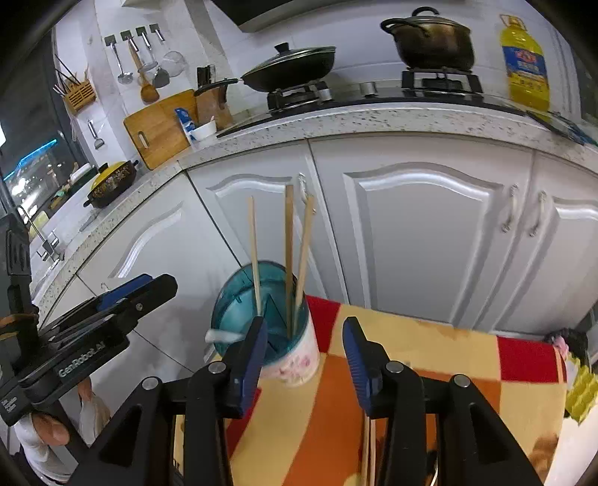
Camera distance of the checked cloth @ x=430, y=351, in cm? 27.0 centimeters.
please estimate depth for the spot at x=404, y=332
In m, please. The spot at x=404, y=332 sits about 0.306 meters away.
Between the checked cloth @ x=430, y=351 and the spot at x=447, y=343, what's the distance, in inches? Approximately 1.2 inches.
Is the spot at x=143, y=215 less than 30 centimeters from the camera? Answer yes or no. No
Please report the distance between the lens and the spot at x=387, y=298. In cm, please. It's roughly 68.3 centimeters from the lens.
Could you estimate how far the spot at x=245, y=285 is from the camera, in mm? Its depth is about 294 millimeters.
